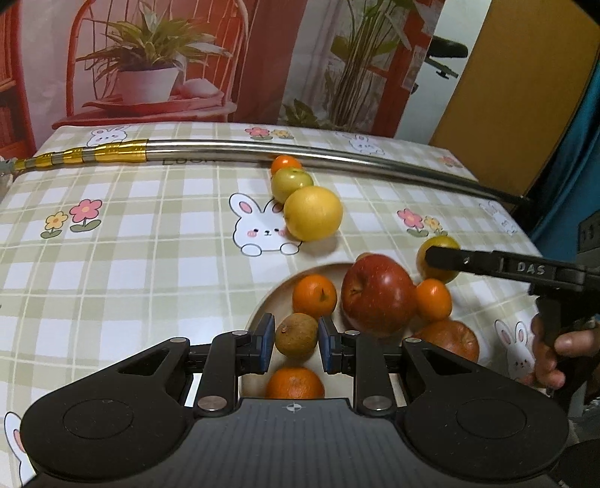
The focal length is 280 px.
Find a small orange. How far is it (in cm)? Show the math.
Position in the image: (286, 163)
Opposite edges: (270, 167), (297, 160)
Apparent size = sqrt((297 - 270)**2 + (167 - 160)**2) = 28 px
True size ~ 3.5 cm
Depth = focal length * true size / apparent size = 280 * 3.5 / 28 = 35.0 cm
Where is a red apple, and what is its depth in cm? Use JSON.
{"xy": [376, 292], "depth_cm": 19.1}
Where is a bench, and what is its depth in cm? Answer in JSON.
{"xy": [112, 270], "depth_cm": 21.1}
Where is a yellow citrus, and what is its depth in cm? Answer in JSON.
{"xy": [313, 218], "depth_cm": 25.6}
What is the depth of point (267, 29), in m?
0.47
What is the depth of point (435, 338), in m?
0.18
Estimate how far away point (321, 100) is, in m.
0.67
